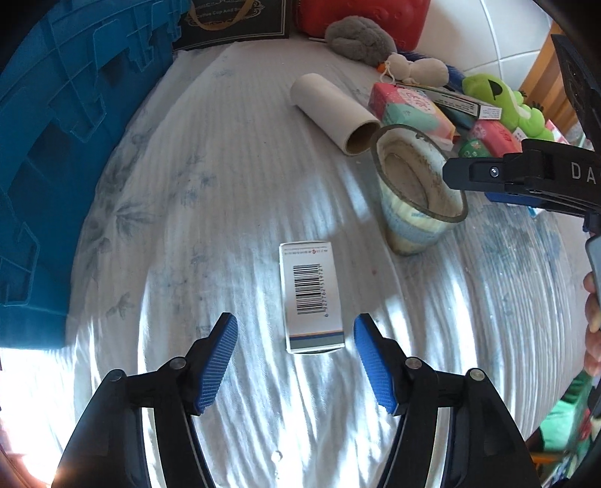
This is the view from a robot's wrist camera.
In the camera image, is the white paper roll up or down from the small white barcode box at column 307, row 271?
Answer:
Up
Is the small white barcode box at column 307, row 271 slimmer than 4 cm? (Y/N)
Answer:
Y
